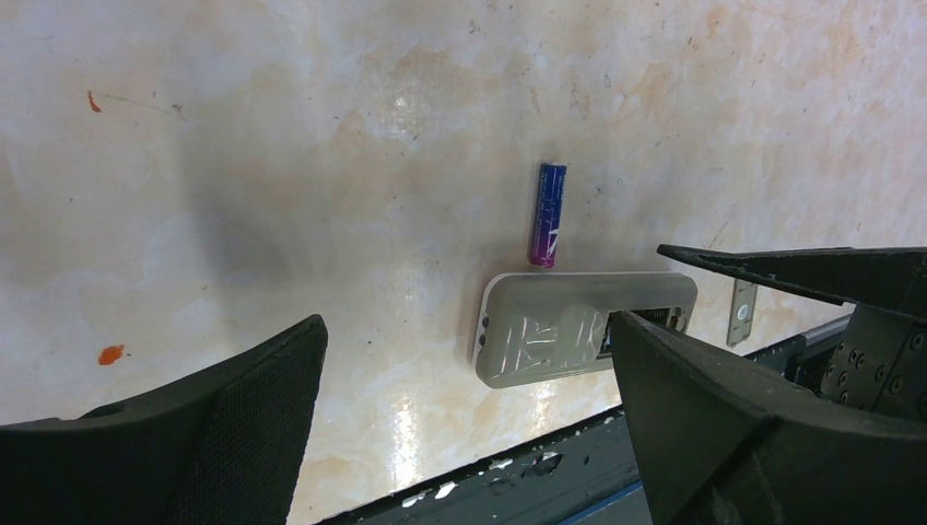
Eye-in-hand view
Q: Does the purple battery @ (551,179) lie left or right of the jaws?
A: Right.
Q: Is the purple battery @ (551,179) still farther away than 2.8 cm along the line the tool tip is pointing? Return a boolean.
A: True
